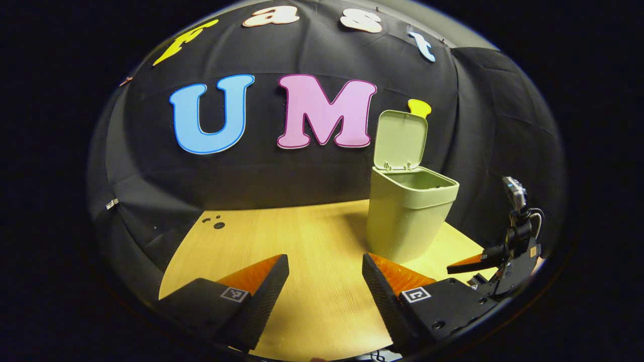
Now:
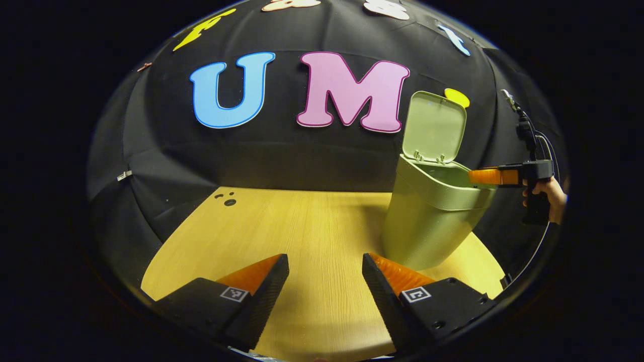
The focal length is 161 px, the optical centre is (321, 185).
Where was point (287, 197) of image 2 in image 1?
[272, 214]
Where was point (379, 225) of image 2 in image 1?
[361, 229]
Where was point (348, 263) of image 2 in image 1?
[343, 265]
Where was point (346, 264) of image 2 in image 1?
[341, 266]
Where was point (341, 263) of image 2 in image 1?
[336, 266]
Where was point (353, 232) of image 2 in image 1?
[340, 238]
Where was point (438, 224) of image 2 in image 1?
[413, 221]
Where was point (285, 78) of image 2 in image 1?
[264, 101]
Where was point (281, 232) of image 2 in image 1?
[275, 246]
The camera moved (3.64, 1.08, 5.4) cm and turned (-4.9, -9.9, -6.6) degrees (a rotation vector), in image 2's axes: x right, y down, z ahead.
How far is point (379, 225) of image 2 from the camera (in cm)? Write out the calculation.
Same point in image 1: (361, 229)
Lens distortion: too large to triangulate
Estimated depth ≈ 51.7 cm
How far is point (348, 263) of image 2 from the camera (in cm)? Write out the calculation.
Same point in image 1: (343, 265)
Lens distortion: too large to triangulate
Estimated depth ≈ 37.3 cm
